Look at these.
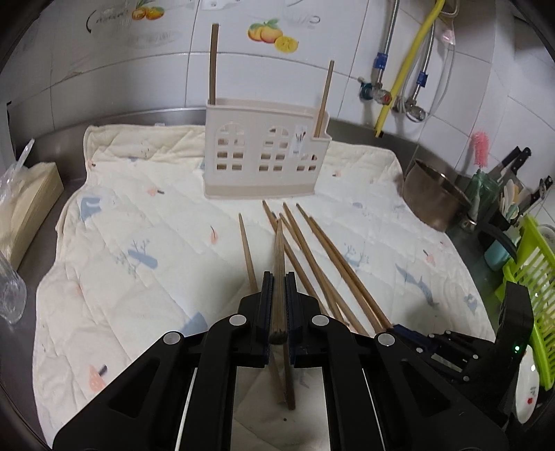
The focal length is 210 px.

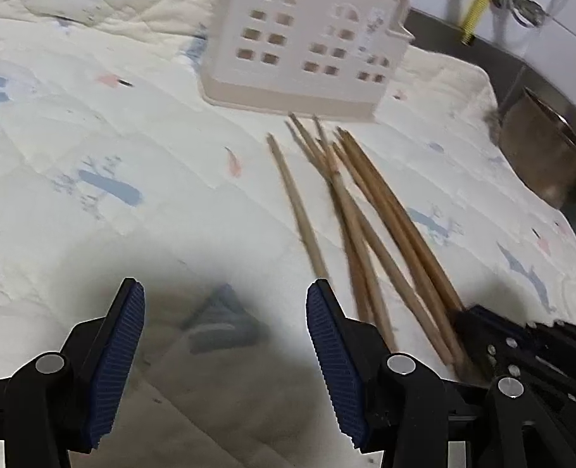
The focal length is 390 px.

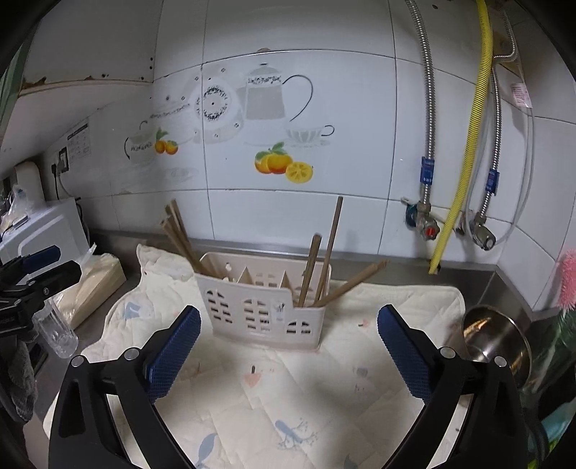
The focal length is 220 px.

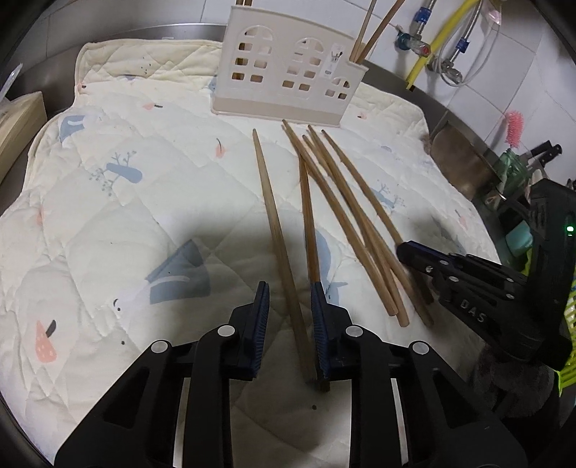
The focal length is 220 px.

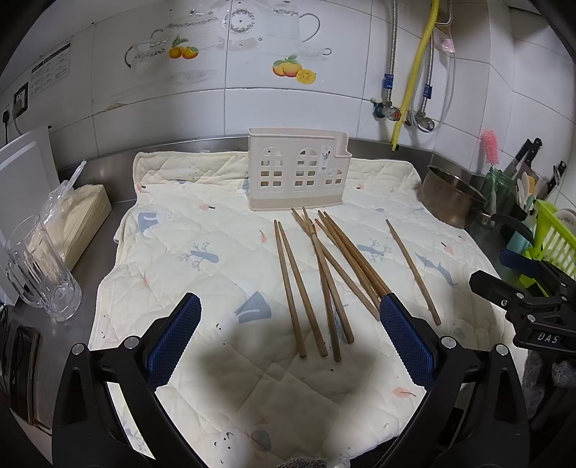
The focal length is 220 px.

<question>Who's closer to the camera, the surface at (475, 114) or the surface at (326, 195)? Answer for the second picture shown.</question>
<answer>surface at (326, 195)</answer>
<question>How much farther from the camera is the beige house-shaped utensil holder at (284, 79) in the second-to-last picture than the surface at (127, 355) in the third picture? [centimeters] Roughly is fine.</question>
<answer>16</answer>
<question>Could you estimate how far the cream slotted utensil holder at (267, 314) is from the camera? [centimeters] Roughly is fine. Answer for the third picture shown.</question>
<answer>30</answer>
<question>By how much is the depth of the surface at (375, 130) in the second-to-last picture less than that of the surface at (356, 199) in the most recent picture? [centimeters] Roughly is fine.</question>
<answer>12</answer>
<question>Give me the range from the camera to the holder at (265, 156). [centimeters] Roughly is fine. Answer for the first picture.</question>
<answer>29</answer>
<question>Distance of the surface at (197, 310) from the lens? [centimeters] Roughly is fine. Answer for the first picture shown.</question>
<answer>19</answer>
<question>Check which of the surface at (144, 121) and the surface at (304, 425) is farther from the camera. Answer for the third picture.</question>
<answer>surface at (144, 121)</answer>
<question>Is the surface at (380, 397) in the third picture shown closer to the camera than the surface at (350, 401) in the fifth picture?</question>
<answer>no</answer>
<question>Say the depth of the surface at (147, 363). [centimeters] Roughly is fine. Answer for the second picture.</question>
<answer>17</answer>
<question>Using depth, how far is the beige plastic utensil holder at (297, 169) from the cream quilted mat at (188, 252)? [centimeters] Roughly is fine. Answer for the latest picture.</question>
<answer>23</answer>
